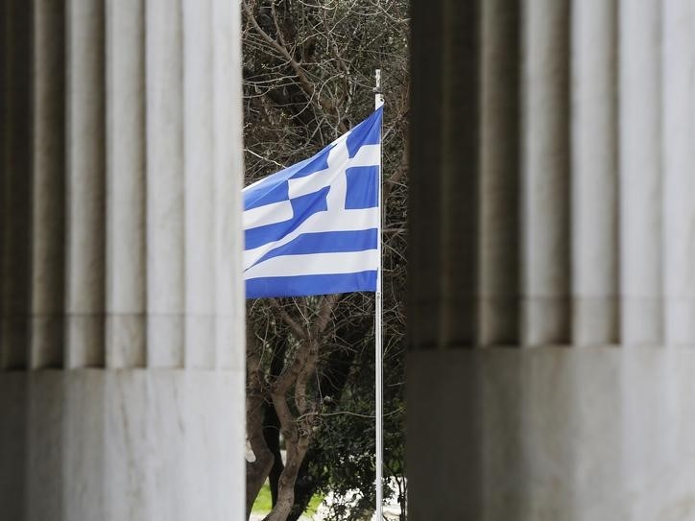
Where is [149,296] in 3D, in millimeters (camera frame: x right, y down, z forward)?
(-816, 150, 5890)

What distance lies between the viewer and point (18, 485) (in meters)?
5.94

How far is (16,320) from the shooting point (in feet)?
19.7

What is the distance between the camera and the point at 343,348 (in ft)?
79.7

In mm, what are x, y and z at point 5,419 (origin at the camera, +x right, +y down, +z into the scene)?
(-1432, 667, 5994)

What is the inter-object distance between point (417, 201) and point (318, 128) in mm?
18144

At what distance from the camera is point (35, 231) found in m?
5.99

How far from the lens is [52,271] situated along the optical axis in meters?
5.94

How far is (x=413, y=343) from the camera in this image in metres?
4.66

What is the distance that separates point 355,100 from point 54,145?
705 inches

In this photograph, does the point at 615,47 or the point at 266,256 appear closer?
the point at 615,47

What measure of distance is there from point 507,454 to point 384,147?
19386mm

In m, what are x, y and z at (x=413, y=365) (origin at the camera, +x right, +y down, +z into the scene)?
(0.21, 0.34, 4.66)

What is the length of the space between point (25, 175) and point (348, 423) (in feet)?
60.4

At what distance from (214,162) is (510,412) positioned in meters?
2.33

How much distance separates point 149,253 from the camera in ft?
19.5

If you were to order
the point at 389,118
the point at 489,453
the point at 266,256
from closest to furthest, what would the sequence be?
the point at 489,453
the point at 266,256
the point at 389,118

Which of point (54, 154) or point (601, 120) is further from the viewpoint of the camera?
point (54, 154)

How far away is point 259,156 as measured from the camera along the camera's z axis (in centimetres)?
2193

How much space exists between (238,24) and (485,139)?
228 cm

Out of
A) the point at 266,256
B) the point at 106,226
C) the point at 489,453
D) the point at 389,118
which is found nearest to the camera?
the point at 489,453

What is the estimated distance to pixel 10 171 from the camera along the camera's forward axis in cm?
608

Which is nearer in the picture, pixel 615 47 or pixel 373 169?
pixel 615 47
